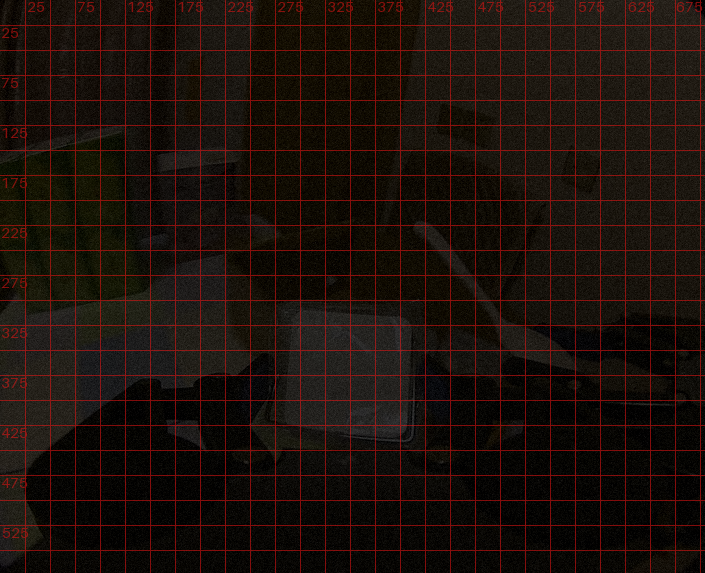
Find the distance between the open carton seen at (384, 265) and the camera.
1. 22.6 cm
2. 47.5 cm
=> 2. 47.5 cm
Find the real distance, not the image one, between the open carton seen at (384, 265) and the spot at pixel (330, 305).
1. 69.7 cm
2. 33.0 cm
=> 2. 33.0 cm
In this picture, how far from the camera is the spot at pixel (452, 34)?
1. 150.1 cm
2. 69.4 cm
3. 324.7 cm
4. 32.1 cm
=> 2. 69.4 cm
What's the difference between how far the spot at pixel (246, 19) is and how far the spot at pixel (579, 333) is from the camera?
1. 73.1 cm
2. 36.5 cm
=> 2. 36.5 cm
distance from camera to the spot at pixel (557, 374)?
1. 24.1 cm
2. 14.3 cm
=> 2. 14.3 cm
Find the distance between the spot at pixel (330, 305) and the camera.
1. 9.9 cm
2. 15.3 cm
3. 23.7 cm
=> 2. 15.3 cm
